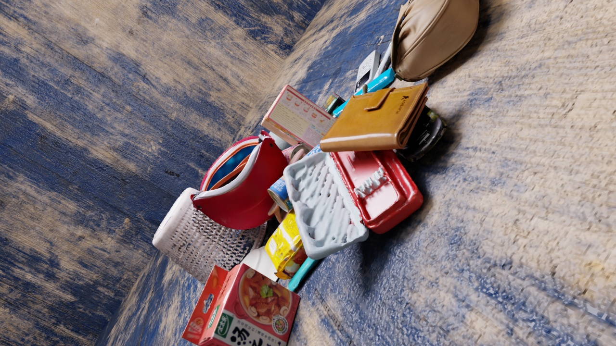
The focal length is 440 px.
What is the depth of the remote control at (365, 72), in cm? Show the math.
Edges: (376, 50), (355, 94)
Real size across the line of sight ≈ 10.7 cm
Size in pixels = √((376 - 355)² + (94 - 50)²) = 49 px
Depth = focal length · real size / size in pixels = 440 · 10.7 / 49 = 96.1 cm
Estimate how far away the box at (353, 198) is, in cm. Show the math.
Edges: (295, 221), (408, 174)
Real size across the line of sight ≈ 16.2 cm
Size in pixels = √((408 - 295)² + (221 - 174)²) = 122 px
Depth = focal length · real size / size in pixels = 440 · 16.2 / 122 = 58.4 cm
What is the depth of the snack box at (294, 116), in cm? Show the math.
Edges: (272, 103), (322, 138)
Real size across the line of sight ≈ 11.7 cm
Size in pixels = √((322 - 272)² + (138 - 103)²) = 61 px
Depth = focal length · real size / size in pixels = 440 · 11.7 / 61 = 84.4 cm
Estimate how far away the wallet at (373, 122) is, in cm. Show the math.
Edges: (321, 150), (427, 83)
Real size across the line of sight ≈ 16.8 cm
Size in pixels = √((427 - 321)² + (150 - 83)²) = 125 px
Depth = focal length · real size / size in pixels = 440 · 16.8 / 125 = 59.1 cm
